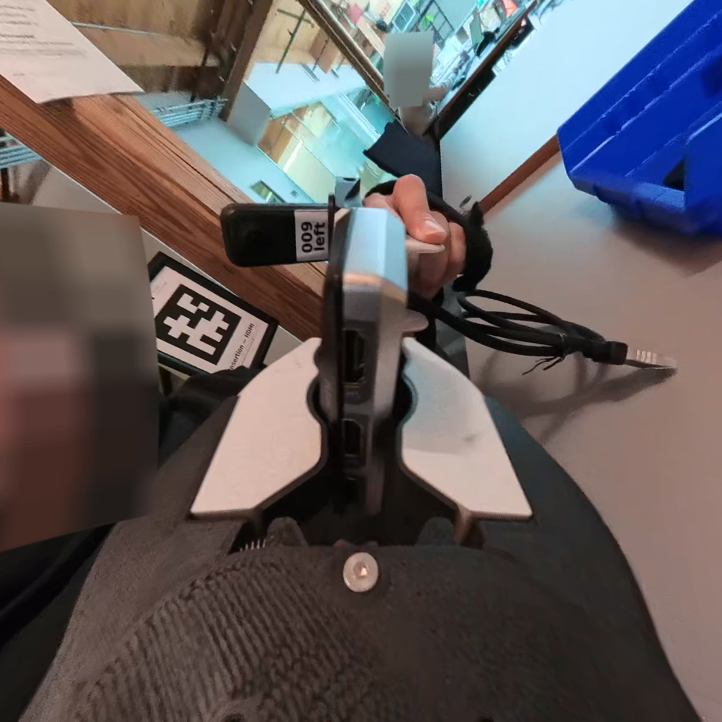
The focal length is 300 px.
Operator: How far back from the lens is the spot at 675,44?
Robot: 30.9 cm
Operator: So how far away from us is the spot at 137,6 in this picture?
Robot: 287.6 cm
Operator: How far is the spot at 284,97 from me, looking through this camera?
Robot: 478.5 cm
